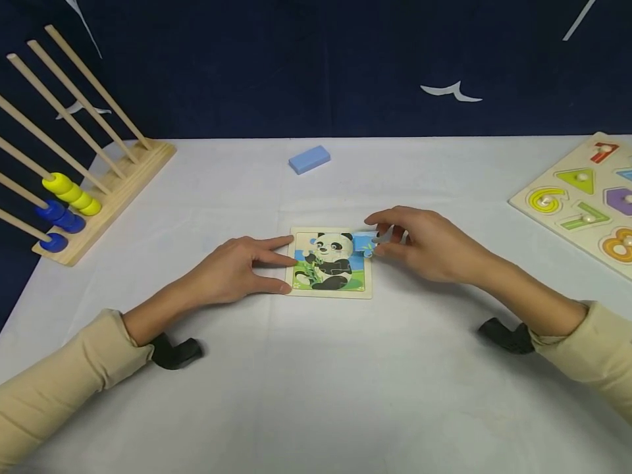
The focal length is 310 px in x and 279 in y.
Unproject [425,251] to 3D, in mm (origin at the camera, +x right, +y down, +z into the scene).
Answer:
(107, 16, 314)

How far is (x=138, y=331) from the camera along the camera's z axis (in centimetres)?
28.1

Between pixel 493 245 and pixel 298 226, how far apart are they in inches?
10.16

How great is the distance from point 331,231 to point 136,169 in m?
0.336

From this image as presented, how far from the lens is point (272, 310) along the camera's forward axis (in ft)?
1.262

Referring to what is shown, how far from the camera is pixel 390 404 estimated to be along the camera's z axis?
333 mm

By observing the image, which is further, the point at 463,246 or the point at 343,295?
the point at 343,295

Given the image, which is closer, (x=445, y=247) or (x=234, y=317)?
(x=445, y=247)

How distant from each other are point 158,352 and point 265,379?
0.391 feet

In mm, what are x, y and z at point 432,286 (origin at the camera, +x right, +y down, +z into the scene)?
(142, 67, 392)

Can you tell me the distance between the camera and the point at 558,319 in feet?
0.871

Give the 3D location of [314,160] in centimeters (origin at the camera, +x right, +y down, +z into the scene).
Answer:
(-0.2, -13.4, 49.6)

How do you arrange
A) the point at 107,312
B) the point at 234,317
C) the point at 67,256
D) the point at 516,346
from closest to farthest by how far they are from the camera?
the point at 107,312 → the point at 516,346 → the point at 234,317 → the point at 67,256

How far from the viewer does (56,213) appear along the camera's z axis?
15.61 inches

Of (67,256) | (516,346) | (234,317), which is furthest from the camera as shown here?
(67,256)

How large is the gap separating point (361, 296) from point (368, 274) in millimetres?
32

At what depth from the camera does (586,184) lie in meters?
0.462

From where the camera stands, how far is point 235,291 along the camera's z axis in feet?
1.107

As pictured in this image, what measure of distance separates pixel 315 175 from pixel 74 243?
368 mm

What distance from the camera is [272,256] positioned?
0.375 meters

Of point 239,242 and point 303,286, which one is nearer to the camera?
point 239,242

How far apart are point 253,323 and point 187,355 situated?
0.081 m

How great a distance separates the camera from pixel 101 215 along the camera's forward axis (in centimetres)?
44.9
